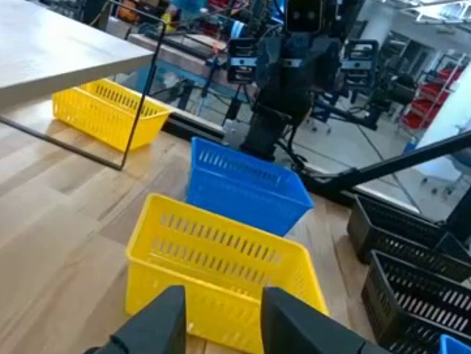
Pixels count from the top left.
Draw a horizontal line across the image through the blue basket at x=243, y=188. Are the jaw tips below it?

Yes.

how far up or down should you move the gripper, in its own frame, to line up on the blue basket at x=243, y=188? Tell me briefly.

Go 6.2 centimeters down.

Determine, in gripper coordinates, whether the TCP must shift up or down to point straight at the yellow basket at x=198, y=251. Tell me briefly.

Move the gripper down.

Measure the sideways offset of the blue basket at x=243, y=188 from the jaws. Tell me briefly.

4.7 centimeters right.

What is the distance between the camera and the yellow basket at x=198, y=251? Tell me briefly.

I'd estimate 40.1 centimeters.

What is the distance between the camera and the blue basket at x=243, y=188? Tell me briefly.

Approximately 48.8 centimeters.

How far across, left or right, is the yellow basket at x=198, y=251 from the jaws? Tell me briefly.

Looks like 0.5 centimeters left.

